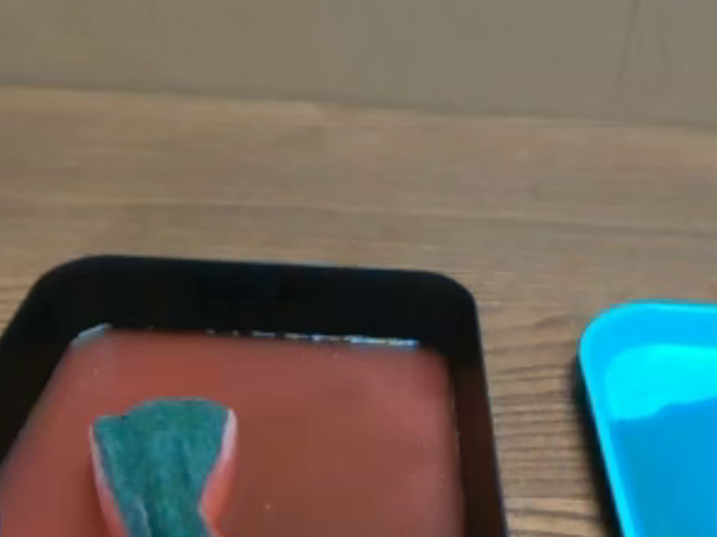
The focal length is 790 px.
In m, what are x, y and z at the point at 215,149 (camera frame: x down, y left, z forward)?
(-0.082, 0.098, 0.539)

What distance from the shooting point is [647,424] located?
333mm

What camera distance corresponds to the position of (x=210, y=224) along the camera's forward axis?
46.0cm

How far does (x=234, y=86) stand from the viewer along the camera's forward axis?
24.50 inches

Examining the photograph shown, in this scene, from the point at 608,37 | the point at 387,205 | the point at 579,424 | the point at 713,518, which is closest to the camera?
the point at 713,518

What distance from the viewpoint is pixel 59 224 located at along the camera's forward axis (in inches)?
17.89

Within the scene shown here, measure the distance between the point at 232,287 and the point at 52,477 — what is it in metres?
0.107

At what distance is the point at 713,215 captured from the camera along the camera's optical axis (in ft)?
1.595

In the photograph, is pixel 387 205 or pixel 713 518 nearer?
pixel 713 518

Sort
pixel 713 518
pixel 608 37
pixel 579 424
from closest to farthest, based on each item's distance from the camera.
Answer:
pixel 713 518
pixel 579 424
pixel 608 37

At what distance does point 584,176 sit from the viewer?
20.66 inches

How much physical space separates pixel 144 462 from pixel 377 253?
197 millimetres

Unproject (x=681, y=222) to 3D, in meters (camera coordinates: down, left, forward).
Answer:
(-0.029, -0.198, 0.476)

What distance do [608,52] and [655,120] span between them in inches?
2.72

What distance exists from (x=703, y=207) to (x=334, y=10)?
0.980ft

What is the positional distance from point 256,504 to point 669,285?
0.253 metres

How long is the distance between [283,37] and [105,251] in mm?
249

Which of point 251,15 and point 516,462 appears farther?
point 251,15

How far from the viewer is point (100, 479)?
27.8cm

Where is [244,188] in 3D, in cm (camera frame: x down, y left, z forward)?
(-5.1, 7.1, 49.7)

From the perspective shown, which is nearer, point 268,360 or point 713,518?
point 713,518

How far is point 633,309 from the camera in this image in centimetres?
37.2

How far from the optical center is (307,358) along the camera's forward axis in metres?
0.358
